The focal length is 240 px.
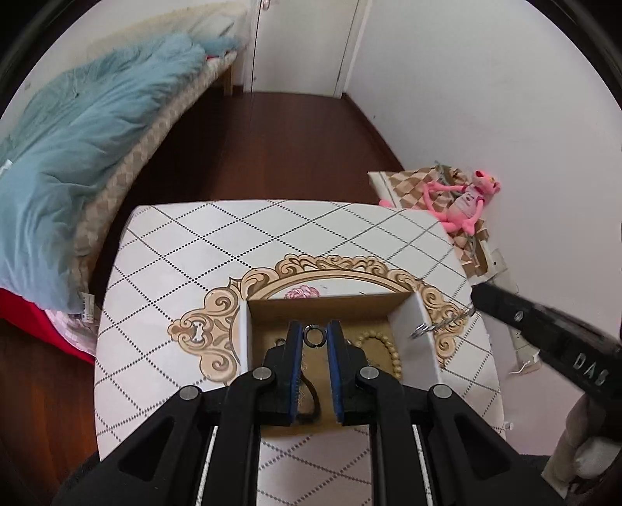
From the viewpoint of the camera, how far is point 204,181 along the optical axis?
98.9cm

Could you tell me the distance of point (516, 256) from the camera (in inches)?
22.00

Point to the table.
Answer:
[233, 241]

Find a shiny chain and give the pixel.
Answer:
[435, 326]

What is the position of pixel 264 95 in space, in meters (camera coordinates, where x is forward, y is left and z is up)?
(1.695, 0.425, 1.486)

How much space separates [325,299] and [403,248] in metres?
0.204

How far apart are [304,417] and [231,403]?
18.8 centimetres

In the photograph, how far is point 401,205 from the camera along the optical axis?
0.761 m

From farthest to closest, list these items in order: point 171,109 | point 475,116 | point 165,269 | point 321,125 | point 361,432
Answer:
point 321,125 > point 475,116 > point 171,109 > point 165,269 > point 361,432

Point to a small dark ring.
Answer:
(314,335)

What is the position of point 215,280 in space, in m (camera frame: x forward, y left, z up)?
(0.279, 0.120, -0.020)

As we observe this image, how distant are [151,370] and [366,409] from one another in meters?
0.252

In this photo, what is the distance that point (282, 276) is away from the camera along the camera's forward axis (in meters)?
0.299

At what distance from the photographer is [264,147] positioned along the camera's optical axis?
1.211 m

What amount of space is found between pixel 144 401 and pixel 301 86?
2.400m

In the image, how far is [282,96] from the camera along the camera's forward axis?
5.686 feet

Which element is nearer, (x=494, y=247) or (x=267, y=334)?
(x=267, y=334)

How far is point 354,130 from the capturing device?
153.2 centimetres

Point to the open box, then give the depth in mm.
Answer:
(327, 308), 234 mm

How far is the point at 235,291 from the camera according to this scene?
27.7cm

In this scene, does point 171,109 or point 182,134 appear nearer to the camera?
point 171,109
